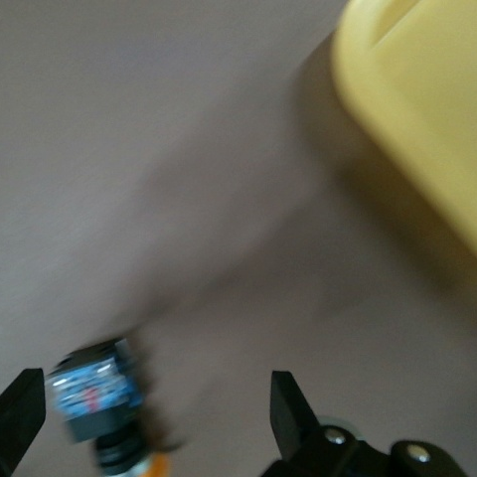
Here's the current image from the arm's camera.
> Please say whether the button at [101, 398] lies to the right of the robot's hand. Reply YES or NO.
NO.
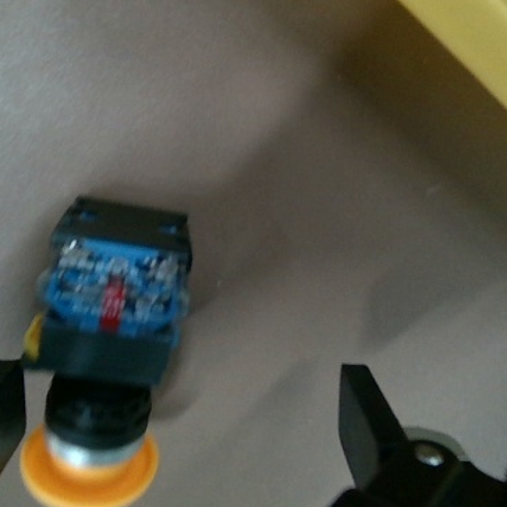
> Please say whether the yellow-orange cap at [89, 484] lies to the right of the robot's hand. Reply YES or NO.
NO.
